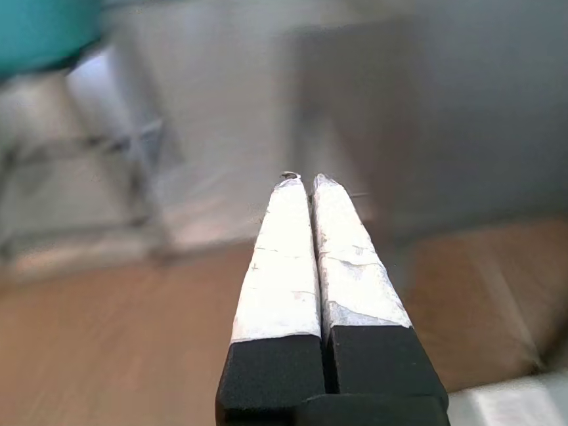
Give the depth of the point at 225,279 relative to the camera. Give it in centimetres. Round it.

Somewhere near 104 cm.

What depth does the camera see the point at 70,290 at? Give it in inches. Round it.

About 40 in.

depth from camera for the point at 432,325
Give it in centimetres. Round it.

Estimated at 94 cm.

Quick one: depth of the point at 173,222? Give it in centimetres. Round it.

116 cm.

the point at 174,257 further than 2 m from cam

no

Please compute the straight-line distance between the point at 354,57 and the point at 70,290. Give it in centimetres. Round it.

~85 cm

